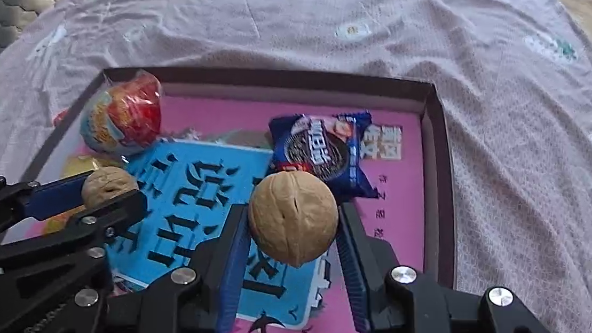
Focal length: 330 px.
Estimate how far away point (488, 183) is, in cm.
18.8
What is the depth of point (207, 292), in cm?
7.0
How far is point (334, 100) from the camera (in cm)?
24.8
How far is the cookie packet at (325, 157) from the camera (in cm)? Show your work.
Physical size ≈ 5.3 cm
Edge pixels: (271, 160), (361, 156)
Size in the image = √((361 − 271)² + (160 − 156)²) = 90 px
Depth = focal length × physical size ÷ size in the image = 330 × 5.3 ÷ 90 = 19.4 cm
